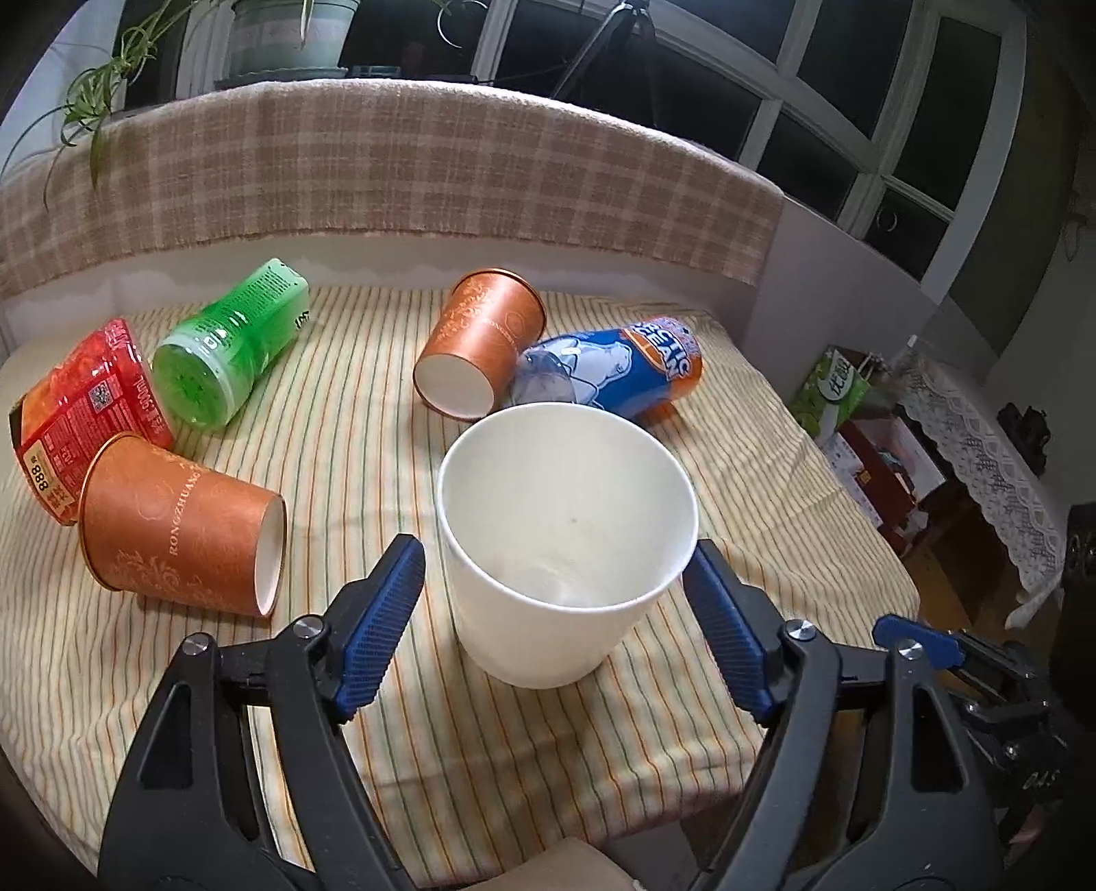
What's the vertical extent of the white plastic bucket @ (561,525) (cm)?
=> It's 9.2 cm tall.
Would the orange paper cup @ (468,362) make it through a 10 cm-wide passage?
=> yes
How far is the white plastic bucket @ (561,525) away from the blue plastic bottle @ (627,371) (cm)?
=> They're about 11.3 cm apart.
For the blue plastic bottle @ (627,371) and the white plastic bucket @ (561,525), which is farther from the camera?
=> The farther one is the blue plastic bottle.
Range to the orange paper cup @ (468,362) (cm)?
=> Close to 22.5 cm.
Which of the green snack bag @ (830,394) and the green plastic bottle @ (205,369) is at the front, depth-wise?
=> The green plastic bottle is closest.
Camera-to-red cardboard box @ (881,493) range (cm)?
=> Looks like 50.1 cm.
